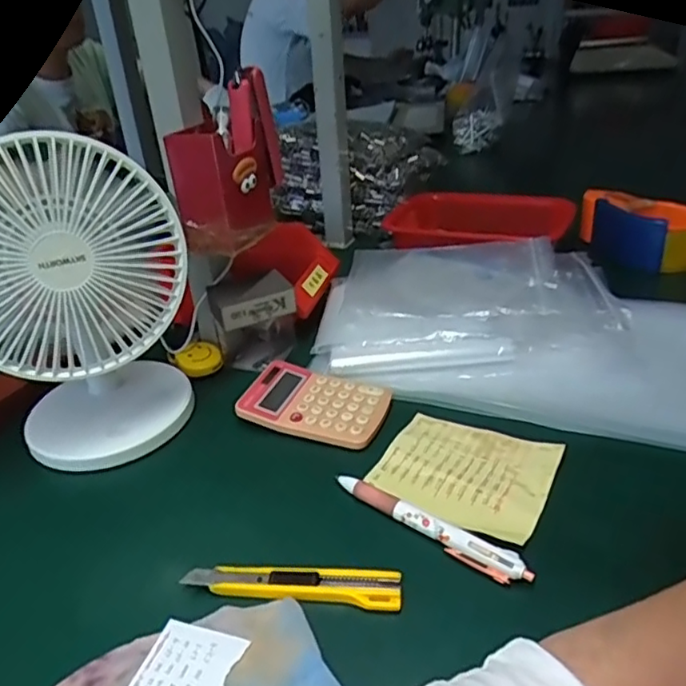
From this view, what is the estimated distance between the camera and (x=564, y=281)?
0.594 m

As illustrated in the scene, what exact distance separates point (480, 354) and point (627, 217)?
0.304 meters

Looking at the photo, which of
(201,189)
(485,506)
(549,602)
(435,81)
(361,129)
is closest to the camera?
(549,602)

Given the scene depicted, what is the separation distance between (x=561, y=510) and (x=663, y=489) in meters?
0.079

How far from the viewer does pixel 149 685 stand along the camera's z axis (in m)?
0.315

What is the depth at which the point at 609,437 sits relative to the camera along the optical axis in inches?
17.83

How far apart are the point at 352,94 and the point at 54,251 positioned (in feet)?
5.851

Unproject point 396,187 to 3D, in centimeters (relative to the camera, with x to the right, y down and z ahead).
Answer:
(7.0, -20.4, 79.5)

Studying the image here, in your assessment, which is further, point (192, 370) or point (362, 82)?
point (362, 82)

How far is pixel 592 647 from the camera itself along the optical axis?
24.7 cm

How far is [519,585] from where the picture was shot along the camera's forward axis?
350 millimetres

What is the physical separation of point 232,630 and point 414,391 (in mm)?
249

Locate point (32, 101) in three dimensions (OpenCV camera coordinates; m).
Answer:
(-0.643, -0.501, 1.257)

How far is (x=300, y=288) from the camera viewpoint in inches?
24.33

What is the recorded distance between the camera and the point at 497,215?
2.643 feet

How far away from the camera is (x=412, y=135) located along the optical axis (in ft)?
2.693

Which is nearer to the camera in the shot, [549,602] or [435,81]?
[549,602]

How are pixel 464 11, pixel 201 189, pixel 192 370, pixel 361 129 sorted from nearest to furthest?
pixel 201 189
pixel 192 370
pixel 361 129
pixel 464 11

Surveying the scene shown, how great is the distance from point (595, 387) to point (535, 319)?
3.04 inches

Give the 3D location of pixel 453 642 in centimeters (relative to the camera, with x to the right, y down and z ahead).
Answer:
(6.4, 17.4, 35.3)

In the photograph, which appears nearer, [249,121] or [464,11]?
[249,121]

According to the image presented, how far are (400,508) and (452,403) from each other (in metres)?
0.131

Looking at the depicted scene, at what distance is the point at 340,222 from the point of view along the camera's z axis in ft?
2.712
